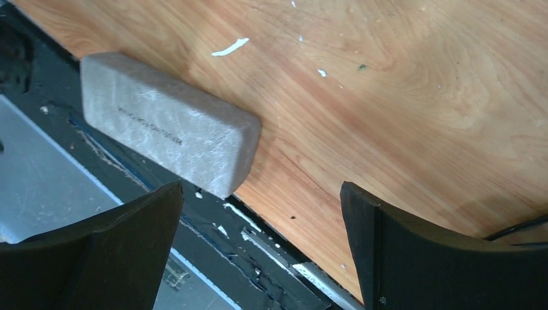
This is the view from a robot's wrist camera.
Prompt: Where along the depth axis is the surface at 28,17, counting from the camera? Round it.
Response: approx. 28cm

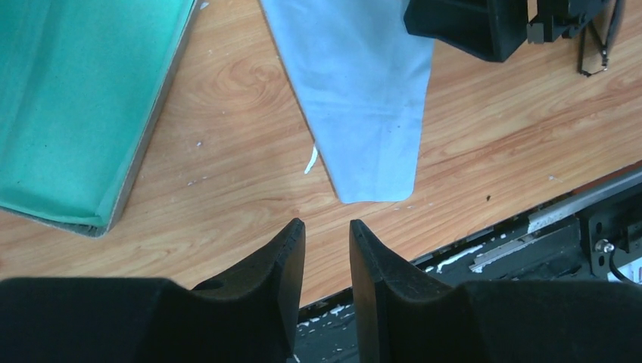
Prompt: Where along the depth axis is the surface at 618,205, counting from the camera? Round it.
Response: approx. 28cm

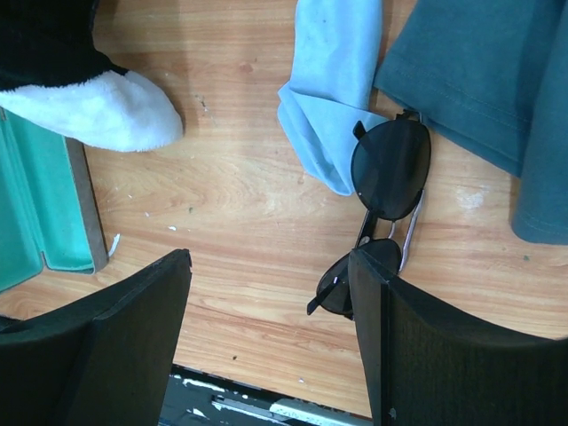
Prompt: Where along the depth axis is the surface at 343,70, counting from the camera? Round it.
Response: approx. 22cm

